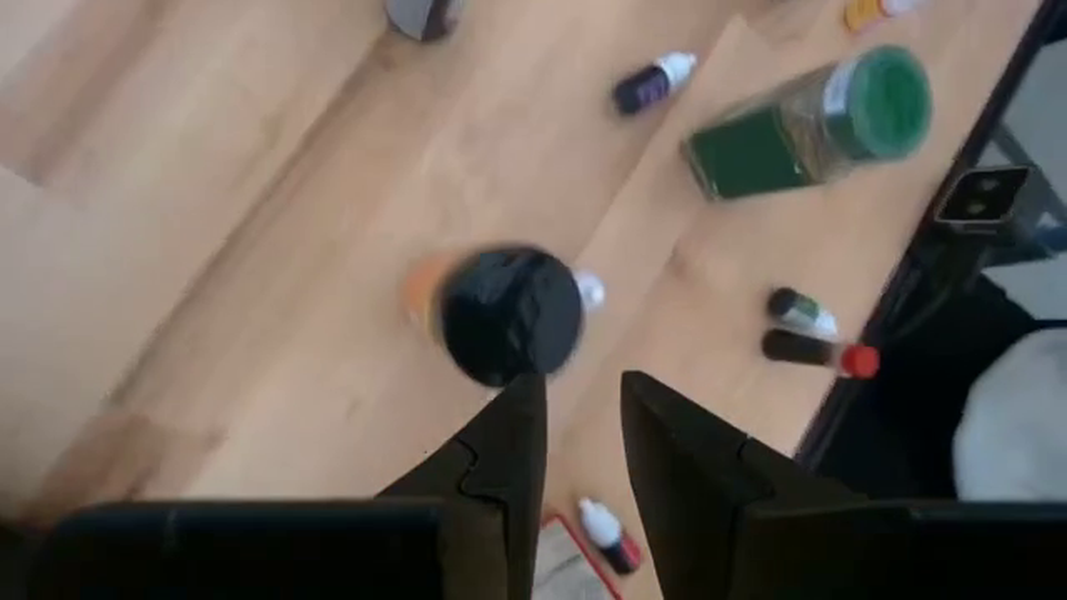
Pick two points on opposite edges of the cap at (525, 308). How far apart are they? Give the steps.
Actual span ≈ 4.5 cm
Endpoints: (442, 332), (579, 294)
Span in pixels = √((579 - 442)² + (332 - 294)²) = 142 px
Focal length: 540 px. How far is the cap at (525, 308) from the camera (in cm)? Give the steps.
Depth = focal length × actual span / span in pixels = 540 × 4.5 / 142 = 17.1 cm
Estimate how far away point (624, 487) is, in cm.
31.4
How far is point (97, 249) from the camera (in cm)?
21.8
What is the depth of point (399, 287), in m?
0.261
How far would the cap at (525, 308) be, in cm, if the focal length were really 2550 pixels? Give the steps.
Depth = focal length × actual span / span in pixels = 2550 × 4.5 / 142 = 80.8 cm
